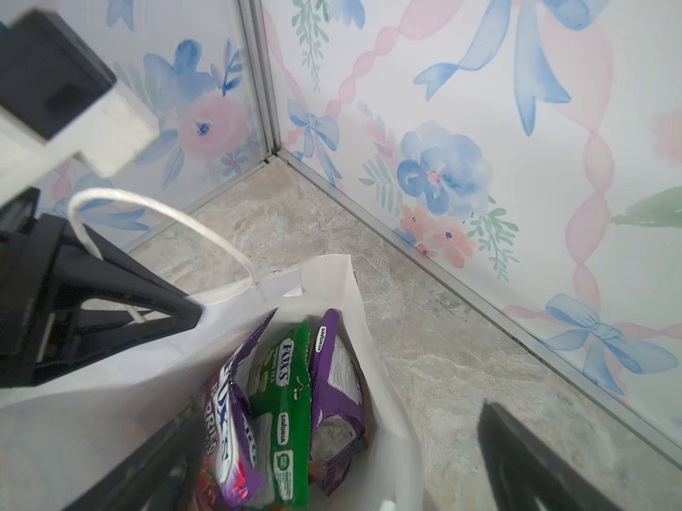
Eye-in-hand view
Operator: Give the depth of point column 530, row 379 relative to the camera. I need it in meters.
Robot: Somewhere near 0.421 m.
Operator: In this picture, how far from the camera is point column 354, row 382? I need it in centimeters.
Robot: Its depth is about 29.2 cm.
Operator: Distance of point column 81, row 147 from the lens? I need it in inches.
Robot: Around 4.4 in.
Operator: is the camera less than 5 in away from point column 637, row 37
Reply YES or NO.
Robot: NO.
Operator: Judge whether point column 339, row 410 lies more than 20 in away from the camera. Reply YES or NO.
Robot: NO.
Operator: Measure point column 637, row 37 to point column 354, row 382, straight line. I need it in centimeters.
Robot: About 37.1 cm, straight-line.
